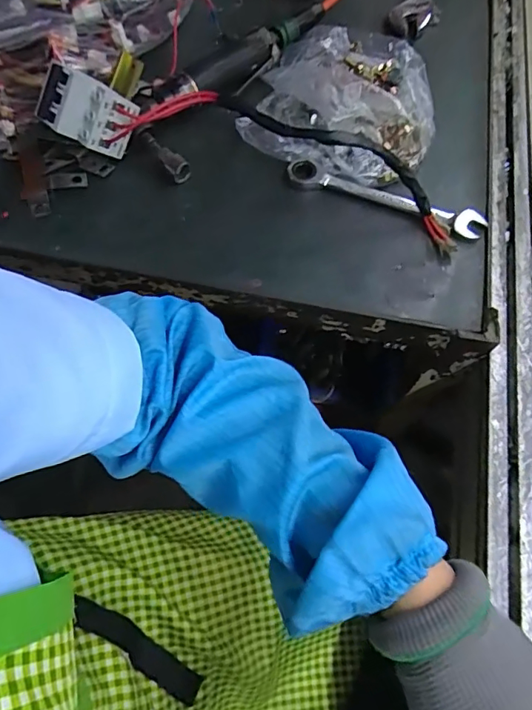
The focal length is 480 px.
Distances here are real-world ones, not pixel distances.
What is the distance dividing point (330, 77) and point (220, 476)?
1.394ft

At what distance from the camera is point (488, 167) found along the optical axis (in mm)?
504

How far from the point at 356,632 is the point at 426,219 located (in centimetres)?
44.5

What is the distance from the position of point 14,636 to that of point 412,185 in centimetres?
43.9

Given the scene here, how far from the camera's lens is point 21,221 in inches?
18.51

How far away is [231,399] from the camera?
266 mm

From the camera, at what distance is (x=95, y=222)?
18.77 inches

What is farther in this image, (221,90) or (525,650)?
(221,90)

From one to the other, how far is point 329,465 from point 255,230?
288 millimetres

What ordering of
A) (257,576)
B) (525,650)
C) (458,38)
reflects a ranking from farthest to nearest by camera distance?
(458,38) > (257,576) > (525,650)

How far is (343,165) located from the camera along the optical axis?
47.3cm

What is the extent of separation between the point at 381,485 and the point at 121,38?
0.50 metres

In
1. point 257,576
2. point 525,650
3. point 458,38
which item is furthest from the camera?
point 458,38

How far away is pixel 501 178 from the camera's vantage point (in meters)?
0.51

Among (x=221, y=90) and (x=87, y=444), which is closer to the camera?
(x=87, y=444)

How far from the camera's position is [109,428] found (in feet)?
0.80

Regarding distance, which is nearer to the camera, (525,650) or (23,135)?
(525,650)

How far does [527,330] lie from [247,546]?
1.124 ft

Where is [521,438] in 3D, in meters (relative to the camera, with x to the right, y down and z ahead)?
(0.210, 0.069, 0.393)

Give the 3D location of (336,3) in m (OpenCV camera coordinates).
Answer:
(0.083, -0.416, 0.565)

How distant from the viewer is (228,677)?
45.4cm

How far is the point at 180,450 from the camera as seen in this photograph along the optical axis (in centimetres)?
26.4

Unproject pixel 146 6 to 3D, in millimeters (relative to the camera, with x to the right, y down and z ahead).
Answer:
(-128, -374, 513)
